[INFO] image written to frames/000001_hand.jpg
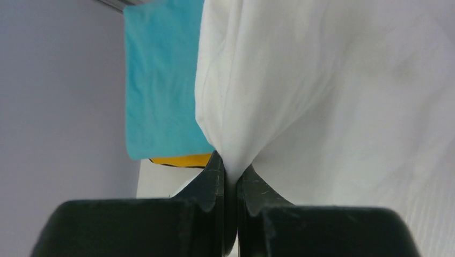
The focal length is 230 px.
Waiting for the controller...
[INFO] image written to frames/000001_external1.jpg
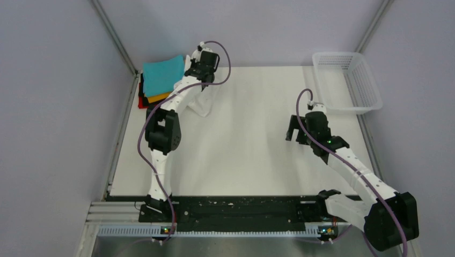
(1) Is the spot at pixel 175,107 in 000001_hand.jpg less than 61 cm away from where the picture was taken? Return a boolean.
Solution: True
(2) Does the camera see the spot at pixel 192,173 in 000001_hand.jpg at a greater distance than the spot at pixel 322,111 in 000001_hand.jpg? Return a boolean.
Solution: True
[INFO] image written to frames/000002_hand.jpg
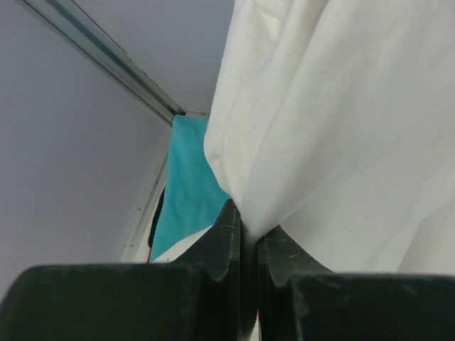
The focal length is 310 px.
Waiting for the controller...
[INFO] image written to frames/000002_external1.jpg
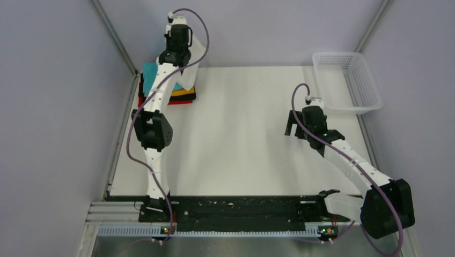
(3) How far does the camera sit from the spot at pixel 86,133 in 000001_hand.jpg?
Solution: ~43.2 cm
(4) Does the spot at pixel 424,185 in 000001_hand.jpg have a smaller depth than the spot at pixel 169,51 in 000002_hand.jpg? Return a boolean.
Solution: True
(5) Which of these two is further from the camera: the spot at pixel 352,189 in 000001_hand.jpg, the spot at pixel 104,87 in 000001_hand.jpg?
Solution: The spot at pixel 104,87 in 000001_hand.jpg
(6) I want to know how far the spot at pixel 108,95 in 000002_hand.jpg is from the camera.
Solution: ~45.8 cm
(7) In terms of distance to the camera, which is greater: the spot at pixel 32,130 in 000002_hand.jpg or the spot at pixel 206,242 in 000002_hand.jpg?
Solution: The spot at pixel 32,130 in 000002_hand.jpg
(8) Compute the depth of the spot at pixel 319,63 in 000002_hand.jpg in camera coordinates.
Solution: ~10.5 cm
